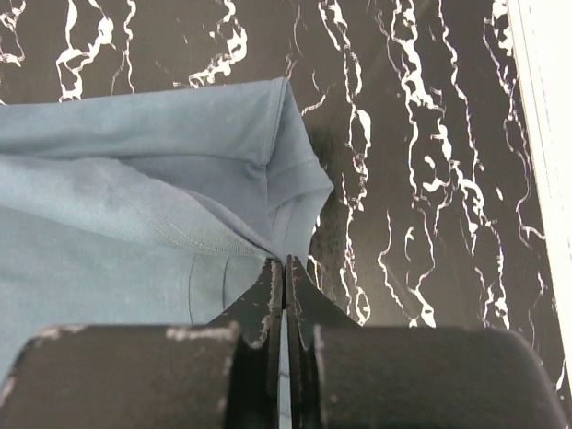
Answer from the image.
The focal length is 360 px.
distance to the surface at 517,122 minus distance to the surface at 8,322 = 4.6 cm
depth reading for the surface at 278,96 = 26.1 cm
distance from the surface at 177,167 to the surface at 277,157 = 7.8 cm
range to the surface at 372,308 = 29.6 cm
